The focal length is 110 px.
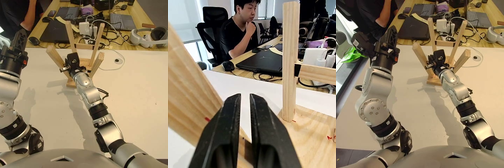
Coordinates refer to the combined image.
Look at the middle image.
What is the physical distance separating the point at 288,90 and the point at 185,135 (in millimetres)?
179

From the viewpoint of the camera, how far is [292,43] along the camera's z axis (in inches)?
6.89

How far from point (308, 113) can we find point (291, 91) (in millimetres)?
95

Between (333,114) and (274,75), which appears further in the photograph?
(274,75)

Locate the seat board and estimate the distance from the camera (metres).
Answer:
[308, 139], 0.201 metres

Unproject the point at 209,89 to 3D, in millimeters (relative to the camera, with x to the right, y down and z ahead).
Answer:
(-33, 4, 81)

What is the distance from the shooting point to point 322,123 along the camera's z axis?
233 millimetres

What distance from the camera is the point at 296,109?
10.51 inches

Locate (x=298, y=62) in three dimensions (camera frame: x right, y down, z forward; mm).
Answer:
(82, -37, 199)

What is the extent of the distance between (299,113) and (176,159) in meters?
0.27

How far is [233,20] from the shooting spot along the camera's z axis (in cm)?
98.0

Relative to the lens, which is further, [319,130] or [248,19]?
[248,19]

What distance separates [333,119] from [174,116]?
293mm

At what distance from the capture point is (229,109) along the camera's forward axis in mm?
67

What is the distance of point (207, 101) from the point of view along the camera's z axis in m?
0.08

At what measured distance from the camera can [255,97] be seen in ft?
0.27

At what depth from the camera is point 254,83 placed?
39.0 cm
